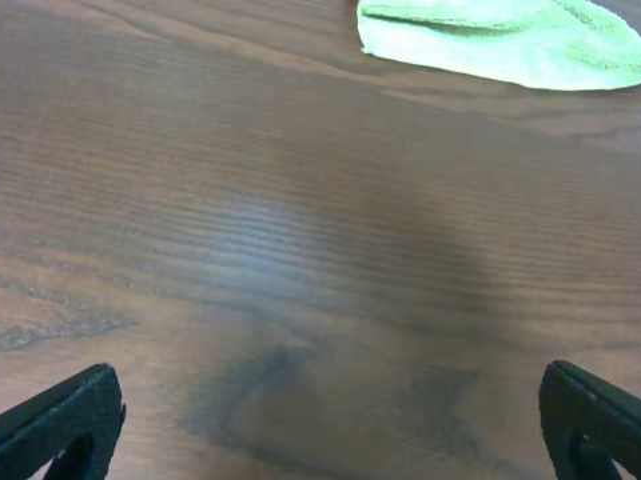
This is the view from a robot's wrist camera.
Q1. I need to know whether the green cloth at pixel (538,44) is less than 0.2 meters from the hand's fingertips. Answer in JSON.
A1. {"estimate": false}

